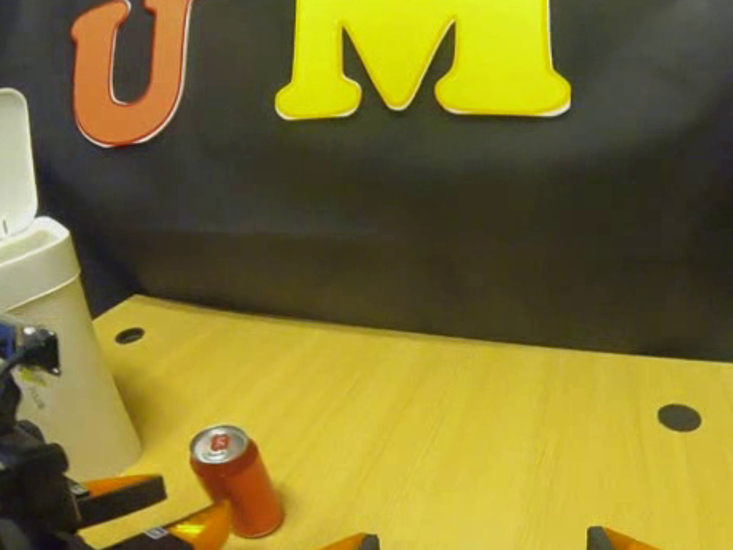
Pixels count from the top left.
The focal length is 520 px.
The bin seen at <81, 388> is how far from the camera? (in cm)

Approximately 44.1 cm

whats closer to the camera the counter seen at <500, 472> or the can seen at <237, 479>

The can

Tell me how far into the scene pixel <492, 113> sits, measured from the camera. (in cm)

Approximately 52.5 cm

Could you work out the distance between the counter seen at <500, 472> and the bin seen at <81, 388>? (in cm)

Approximately 42.9 cm

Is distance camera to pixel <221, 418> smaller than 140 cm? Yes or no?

Yes

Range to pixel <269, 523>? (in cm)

Approximately 39.7 cm

